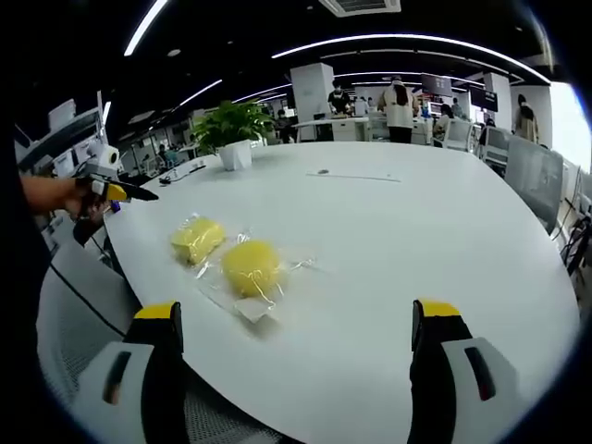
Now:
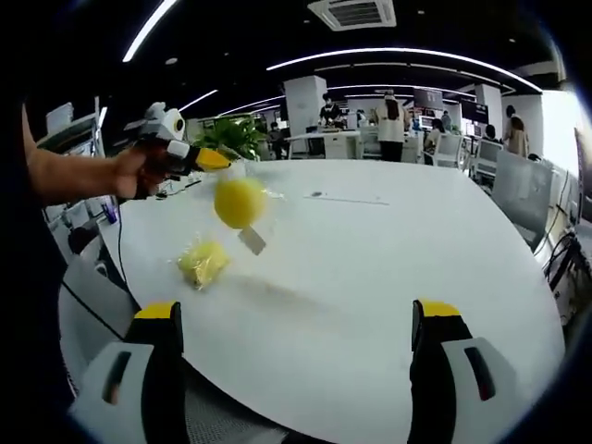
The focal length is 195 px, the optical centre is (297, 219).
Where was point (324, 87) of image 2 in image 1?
[331, 74]
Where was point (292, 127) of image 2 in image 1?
[300, 115]
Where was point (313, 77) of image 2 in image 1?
[319, 64]
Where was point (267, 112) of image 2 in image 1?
[274, 101]
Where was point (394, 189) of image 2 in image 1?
[405, 168]
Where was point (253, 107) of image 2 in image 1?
[260, 96]
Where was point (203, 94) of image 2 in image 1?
[208, 85]
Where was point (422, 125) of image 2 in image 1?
[431, 111]
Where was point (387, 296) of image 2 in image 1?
[402, 277]
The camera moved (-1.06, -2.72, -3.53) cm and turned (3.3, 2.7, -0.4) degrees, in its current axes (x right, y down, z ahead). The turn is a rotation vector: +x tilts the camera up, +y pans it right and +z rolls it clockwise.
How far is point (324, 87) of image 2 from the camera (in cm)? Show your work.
In image 1: (331, 74)
Lens distortion: too large to triangulate
Depth by eye ≈ 468.5 cm
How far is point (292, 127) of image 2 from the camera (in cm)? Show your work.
In image 1: (300, 115)
Lens distortion: too large to triangulate
Depth by eye ≈ 515.1 cm
